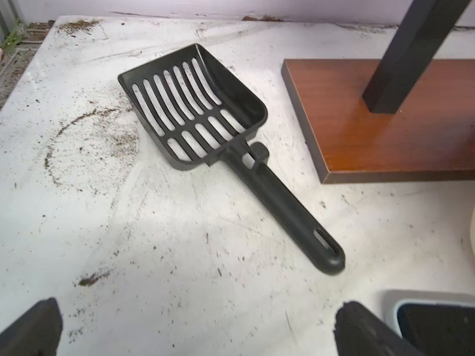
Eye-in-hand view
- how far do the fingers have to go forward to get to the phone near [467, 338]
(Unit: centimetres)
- About 4.1 cm.
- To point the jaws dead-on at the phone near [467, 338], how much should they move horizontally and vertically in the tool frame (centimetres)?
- Move 15.5 cm right and 7.7 cm down.
